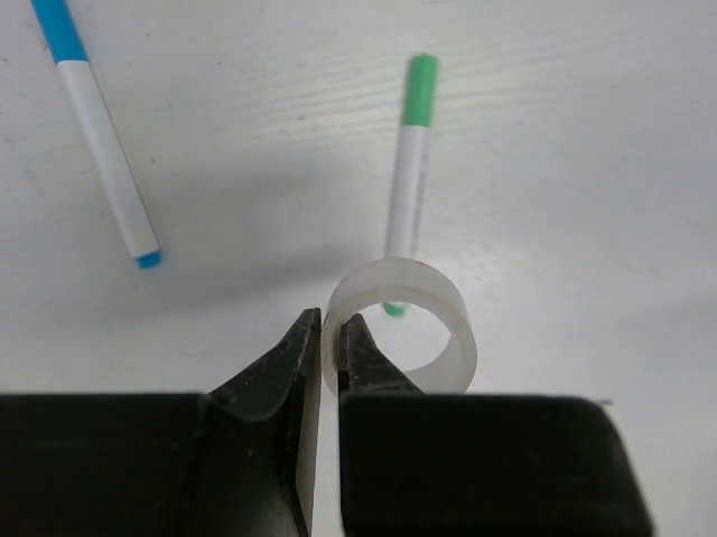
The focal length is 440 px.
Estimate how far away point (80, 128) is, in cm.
19.5
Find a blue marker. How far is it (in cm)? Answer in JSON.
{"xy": [53, 28], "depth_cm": 17.8}
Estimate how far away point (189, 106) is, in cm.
19.7
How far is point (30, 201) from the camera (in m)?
0.20
